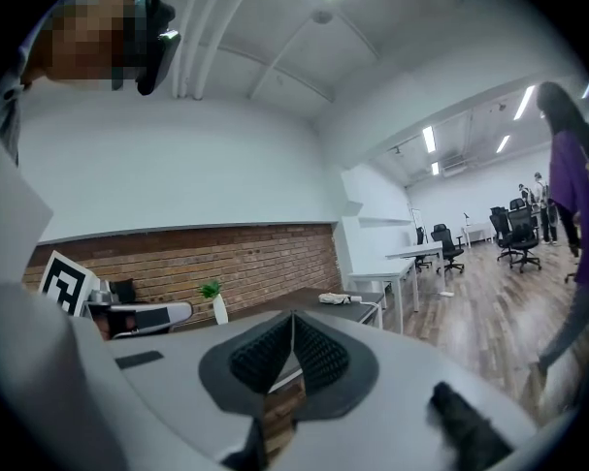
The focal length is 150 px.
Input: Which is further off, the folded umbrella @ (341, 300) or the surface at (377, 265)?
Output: The surface at (377, 265)
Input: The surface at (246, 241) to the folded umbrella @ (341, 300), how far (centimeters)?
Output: ~89.0 cm
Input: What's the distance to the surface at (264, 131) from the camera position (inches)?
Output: ~58.2 in
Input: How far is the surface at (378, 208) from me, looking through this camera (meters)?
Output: ~2.886 m
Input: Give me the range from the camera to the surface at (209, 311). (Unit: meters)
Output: ~0.933 m
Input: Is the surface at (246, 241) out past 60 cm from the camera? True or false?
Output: True
